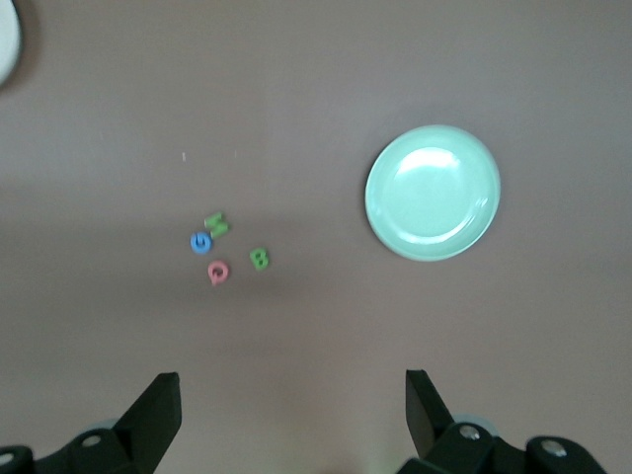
Determine whether the mint green plate @ (433, 183) is narrower than 40 centimeters. Reply YES or NO.
YES

Find the depth of the mint green plate @ (433, 183). No need to be exact.
Approx. 59 centimeters

